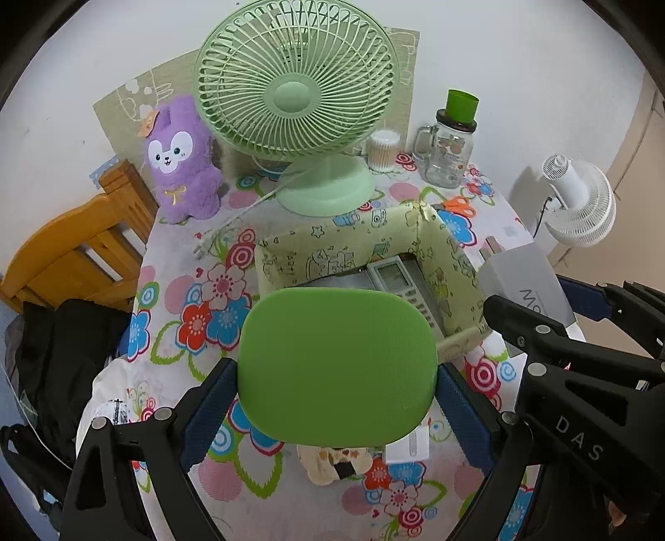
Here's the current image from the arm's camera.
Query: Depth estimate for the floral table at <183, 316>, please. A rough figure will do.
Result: The camera is 31 cm from the floral table at <183, 316>.
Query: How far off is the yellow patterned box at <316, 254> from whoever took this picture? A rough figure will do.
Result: Roughly 27 cm.
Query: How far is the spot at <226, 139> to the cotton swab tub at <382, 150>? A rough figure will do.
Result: 27 cm or so.
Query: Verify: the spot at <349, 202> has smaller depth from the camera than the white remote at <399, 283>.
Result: No.
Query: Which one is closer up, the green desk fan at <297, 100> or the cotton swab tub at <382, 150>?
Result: The green desk fan.
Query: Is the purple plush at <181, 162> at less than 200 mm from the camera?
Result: No.
